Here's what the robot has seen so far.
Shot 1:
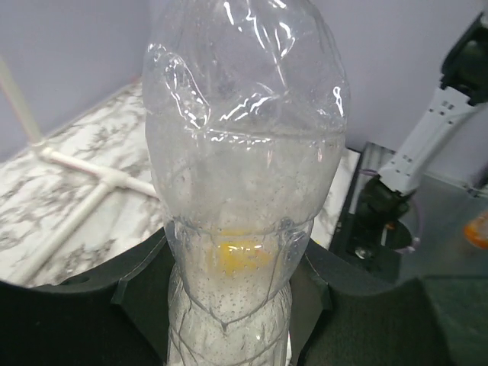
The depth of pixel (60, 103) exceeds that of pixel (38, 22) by 12.6 cm.
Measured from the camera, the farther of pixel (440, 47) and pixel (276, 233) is pixel (440, 47).
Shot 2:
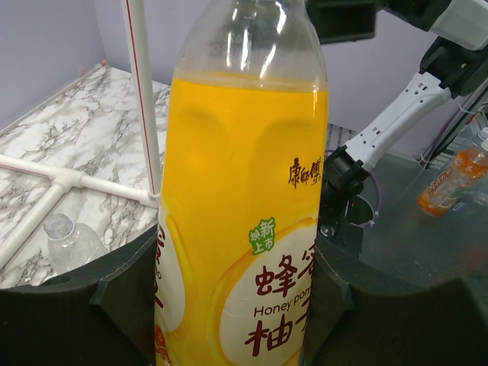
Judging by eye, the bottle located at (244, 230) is 8.1 cm from the camera.
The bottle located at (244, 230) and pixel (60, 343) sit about 4.7 cm from each other.
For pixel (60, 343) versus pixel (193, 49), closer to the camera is pixel (60, 343).
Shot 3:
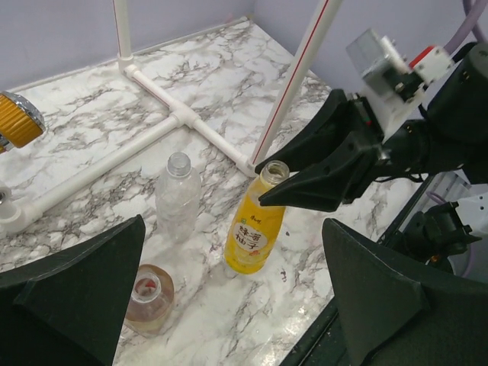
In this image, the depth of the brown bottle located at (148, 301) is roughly 31.0 cm.
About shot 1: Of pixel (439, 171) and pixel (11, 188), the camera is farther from pixel (439, 171).
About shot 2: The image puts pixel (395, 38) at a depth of 69.8 cm.
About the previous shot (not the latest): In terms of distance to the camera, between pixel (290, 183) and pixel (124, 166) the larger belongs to pixel (124, 166).
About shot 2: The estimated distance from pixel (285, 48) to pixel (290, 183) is 3.6 cm.
